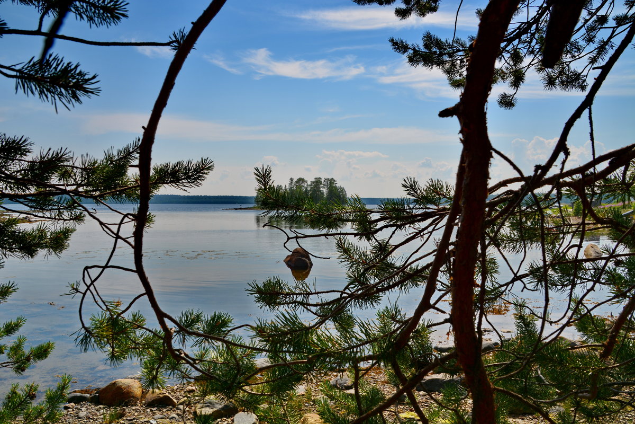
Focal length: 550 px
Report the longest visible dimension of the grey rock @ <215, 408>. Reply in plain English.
Around 0.38 m, longest side.
